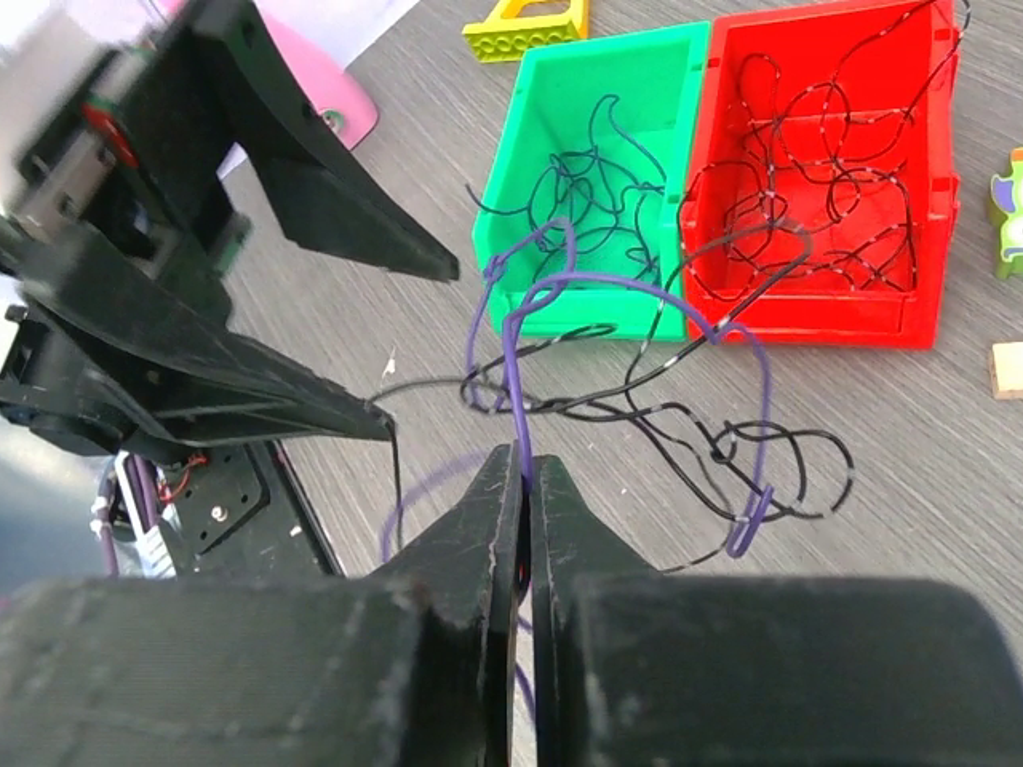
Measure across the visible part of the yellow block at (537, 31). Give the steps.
Physical size ≈ 10.4 cm
Edge pixels: (462, 31), (589, 31)
Size in pixels = 589 - 462 = 127 px
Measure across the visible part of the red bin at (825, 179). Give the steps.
Physical size ≈ 11.8 cm
Edge pixels: (691, 172), (955, 174)
Size in pixels = sqrt((955 - 691)^2 + (174 - 172)^2) = 264 px
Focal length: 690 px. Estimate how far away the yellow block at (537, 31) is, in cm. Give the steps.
Depth = focal length * physical size / size in pixels = 690 * 10.4 / 127 = 56.5 cm
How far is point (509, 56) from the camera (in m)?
0.565
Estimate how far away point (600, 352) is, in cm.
43.2
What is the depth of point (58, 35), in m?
0.175
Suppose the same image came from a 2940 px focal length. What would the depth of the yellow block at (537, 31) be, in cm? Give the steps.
Depth = focal length * physical size / size in pixels = 2940 * 10.4 / 127 = 240.8 cm
